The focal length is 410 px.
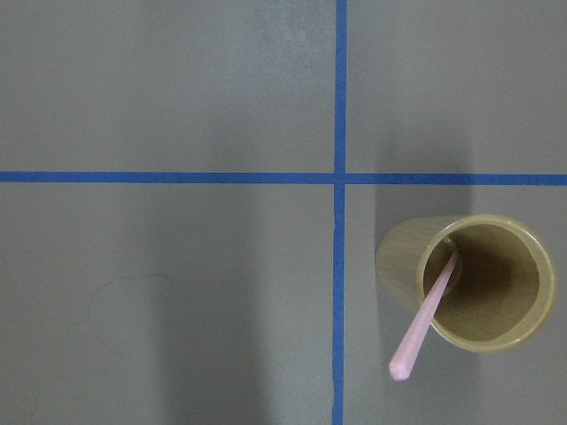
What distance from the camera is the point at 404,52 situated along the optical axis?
36.9cm

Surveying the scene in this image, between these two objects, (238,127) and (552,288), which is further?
(238,127)

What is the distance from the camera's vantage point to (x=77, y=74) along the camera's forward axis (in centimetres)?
37.8

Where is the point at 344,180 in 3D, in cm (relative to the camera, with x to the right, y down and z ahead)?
(5.3, -2.8, 36.7)

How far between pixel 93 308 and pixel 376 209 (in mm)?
270

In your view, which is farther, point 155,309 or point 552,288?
point 155,309

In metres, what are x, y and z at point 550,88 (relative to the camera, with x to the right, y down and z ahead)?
(0.236, -0.109, 0.363)

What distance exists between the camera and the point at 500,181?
362 mm

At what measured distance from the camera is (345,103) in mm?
369

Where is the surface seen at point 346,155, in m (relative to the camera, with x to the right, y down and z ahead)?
(0.056, -0.050, 0.367)

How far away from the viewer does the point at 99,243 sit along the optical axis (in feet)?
1.221

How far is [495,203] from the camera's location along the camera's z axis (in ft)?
1.184

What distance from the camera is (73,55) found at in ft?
1.244

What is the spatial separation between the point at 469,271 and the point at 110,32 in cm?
38.3

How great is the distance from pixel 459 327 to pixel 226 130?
0.247m

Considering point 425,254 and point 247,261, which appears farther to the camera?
point 247,261

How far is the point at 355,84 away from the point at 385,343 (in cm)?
23.2

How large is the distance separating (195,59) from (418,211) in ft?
0.801

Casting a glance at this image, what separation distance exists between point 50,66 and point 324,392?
389mm

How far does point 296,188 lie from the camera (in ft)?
1.207

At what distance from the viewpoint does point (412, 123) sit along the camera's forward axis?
1.201 ft
